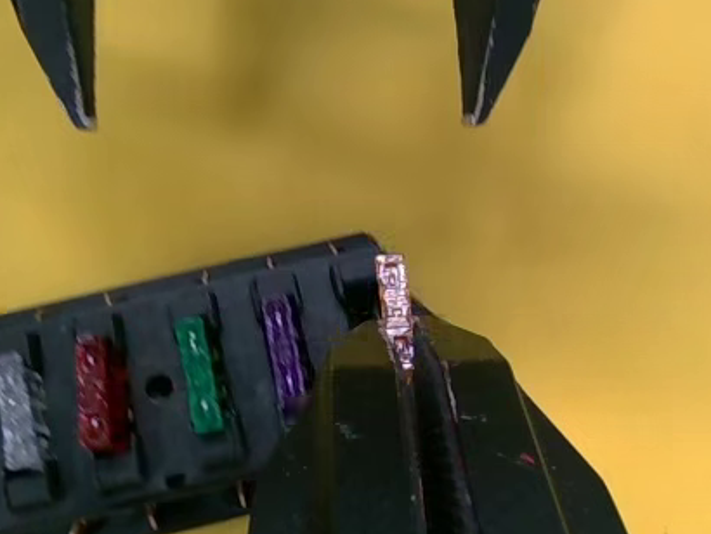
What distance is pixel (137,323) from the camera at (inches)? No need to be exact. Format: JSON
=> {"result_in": 5}
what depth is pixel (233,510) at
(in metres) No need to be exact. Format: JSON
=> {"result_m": 0.12}
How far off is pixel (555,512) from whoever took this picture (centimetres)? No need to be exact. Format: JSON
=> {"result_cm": 6}
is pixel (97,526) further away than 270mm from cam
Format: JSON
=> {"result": false}
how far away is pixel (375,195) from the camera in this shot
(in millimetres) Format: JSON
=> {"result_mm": 152}
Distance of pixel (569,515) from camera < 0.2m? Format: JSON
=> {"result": true}
